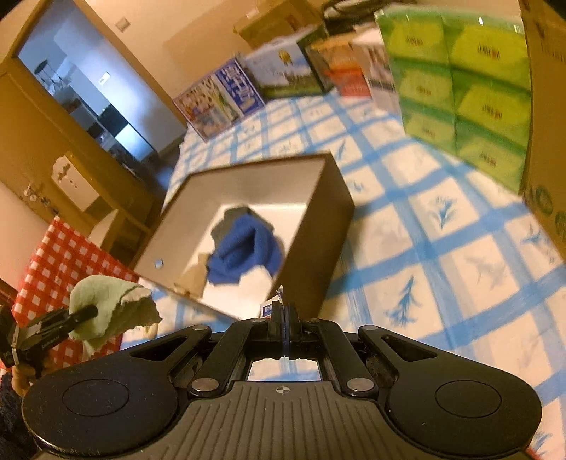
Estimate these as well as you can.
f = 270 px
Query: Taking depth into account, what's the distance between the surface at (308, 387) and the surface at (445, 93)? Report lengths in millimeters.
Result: around 426 millimeters
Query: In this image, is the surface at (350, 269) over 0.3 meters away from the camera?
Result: yep
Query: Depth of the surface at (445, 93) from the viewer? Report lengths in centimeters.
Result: around 29.6 centimeters
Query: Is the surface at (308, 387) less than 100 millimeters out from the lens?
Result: yep
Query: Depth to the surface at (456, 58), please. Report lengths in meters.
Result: around 0.229 meters
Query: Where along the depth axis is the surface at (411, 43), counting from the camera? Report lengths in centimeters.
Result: around 27.8 centimeters
